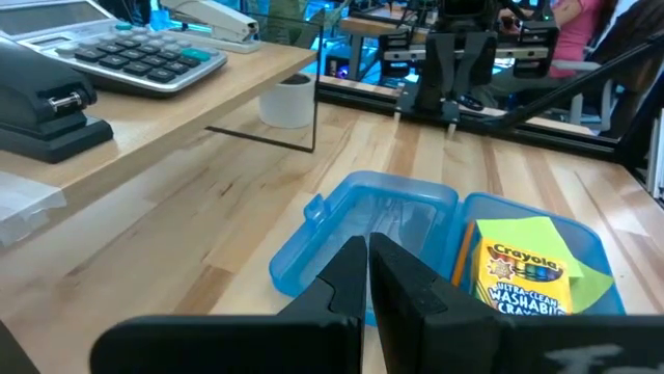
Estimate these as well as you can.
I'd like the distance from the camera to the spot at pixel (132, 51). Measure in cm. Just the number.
26.0
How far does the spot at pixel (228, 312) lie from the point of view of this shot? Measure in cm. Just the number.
27.2
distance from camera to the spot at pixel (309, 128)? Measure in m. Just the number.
0.579
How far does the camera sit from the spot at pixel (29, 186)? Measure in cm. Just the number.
14.6
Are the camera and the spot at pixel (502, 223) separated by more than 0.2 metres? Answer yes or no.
Yes
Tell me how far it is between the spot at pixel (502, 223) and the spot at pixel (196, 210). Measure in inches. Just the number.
13.0
